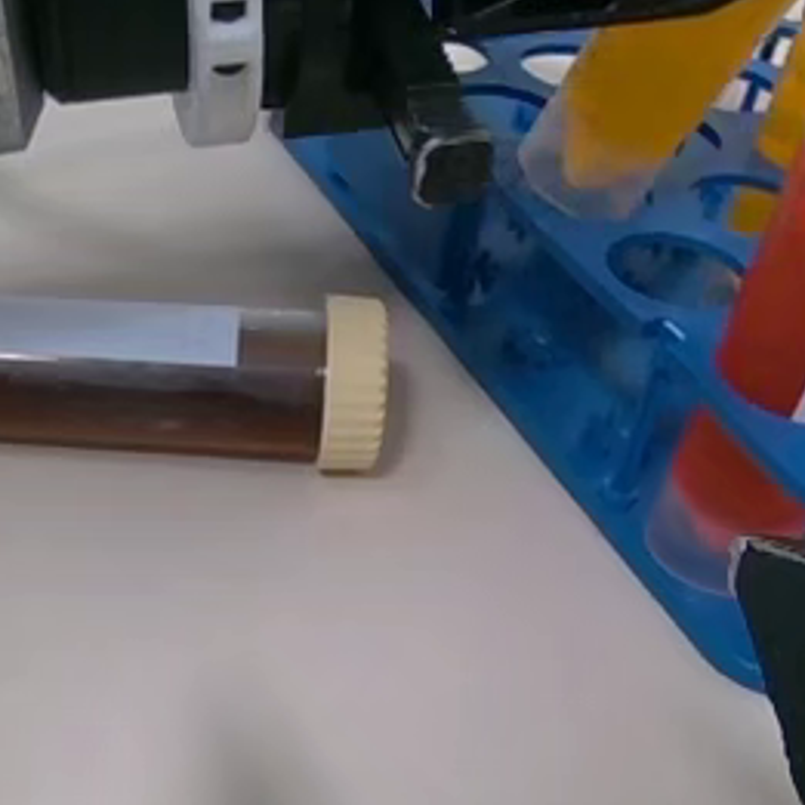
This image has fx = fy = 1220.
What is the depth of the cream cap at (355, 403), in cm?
23.7
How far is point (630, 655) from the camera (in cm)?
21.1
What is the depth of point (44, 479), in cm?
23.1
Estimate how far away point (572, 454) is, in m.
0.240
